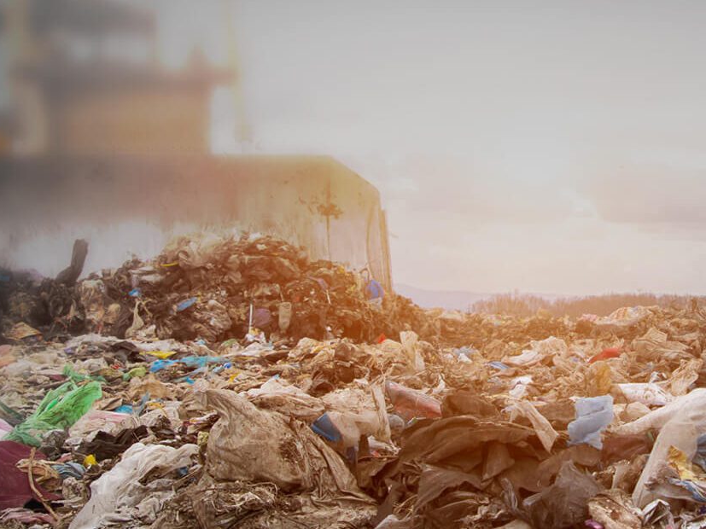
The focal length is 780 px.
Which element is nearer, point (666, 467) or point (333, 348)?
point (666, 467)

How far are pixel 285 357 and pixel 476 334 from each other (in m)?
3.97

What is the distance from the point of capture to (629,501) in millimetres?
2946

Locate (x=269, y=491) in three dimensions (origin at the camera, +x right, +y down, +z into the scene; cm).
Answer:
(-31, 89, 315)

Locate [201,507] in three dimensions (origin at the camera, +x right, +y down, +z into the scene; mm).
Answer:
(-562, 929, 3132)

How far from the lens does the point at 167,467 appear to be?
3766 millimetres

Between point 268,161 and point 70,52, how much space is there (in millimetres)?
3457

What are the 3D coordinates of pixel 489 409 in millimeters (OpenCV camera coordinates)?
(637, 673, 3578)

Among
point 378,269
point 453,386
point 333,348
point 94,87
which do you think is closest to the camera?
point 453,386

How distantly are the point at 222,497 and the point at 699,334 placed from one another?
597 centimetres

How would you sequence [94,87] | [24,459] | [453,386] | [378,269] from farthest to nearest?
1. [378,269]
2. [94,87]
3. [453,386]
4. [24,459]

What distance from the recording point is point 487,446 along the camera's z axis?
3292mm

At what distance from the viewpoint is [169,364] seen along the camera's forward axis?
685 cm

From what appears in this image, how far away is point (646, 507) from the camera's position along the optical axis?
2.86 metres

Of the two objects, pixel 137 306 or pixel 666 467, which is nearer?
pixel 666 467

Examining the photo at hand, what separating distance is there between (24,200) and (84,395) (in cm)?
344

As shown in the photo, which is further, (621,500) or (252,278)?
(252,278)

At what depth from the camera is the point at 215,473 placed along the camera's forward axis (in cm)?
333

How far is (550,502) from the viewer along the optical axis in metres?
2.86

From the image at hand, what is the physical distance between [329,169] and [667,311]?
5223mm

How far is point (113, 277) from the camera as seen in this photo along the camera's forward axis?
9465 mm

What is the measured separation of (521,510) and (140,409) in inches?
119

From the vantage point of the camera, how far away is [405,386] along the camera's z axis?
14.9 ft
